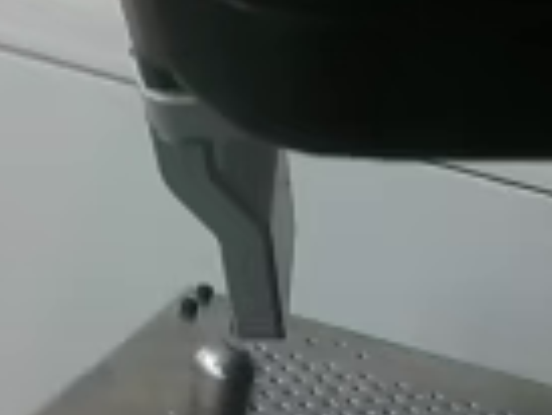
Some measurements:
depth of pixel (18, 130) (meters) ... 1.2
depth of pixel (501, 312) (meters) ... 1.2
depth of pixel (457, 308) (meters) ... 1.2
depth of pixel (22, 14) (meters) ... 1.3
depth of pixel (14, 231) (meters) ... 1.3
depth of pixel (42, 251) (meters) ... 1.3
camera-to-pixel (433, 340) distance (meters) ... 1.2
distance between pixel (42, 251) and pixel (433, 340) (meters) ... 0.4
